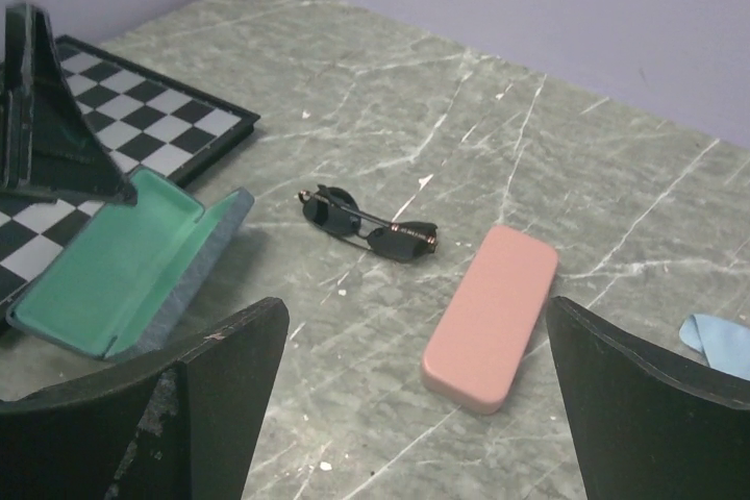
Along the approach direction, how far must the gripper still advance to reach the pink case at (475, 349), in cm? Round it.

The axial distance from the jaws to the pink case at (475, 349) is 8 centimeters.

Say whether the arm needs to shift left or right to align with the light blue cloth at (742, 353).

The light blue cloth at (742, 353) is positioned to the gripper's right.

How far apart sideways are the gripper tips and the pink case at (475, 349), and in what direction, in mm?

The left-right offset of the pink case at (475, 349) with respect to the end effector is 40 millimeters right.

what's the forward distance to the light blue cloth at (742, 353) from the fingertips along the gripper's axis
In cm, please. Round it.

Only counting the approach direction, the light blue cloth at (742, 353) is forward of the fingertip plane by 10 centimeters.

